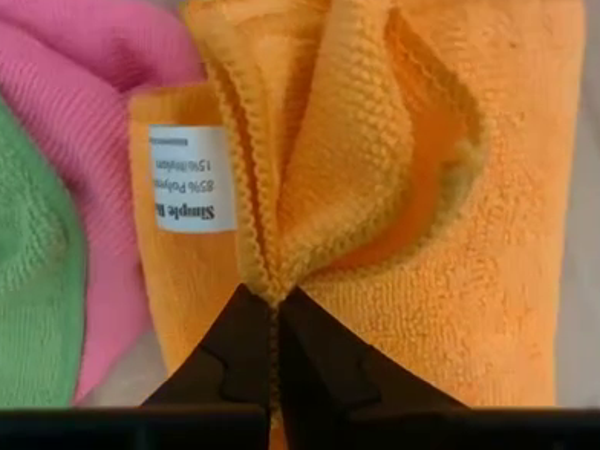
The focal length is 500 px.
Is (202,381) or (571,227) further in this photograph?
(571,227)

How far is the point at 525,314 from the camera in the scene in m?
0.13

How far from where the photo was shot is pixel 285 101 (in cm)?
10.8

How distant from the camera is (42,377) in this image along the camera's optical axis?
0.16 m

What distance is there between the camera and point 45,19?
0.12 meters

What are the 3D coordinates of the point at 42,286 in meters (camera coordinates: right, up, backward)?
(-0.077, -0.019, -0.139)

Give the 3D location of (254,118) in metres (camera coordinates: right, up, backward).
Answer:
(-0.009, 0.022, -0.100)

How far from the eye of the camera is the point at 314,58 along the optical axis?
110mm

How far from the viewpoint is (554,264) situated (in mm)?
127

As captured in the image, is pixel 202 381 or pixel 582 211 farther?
pixel 582 211

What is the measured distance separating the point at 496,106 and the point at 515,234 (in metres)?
0.03

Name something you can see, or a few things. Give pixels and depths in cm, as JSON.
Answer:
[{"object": "small orange towel", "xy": [388, 170], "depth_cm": 10.4}]

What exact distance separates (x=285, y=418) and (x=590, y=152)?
106mm

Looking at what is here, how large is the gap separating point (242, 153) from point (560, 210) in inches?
2.98

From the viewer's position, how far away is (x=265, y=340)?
7.8 cm

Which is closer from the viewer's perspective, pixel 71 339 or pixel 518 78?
pixel 518 78

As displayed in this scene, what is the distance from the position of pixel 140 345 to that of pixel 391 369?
0.411 feet

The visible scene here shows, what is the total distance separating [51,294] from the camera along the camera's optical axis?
0.14 m
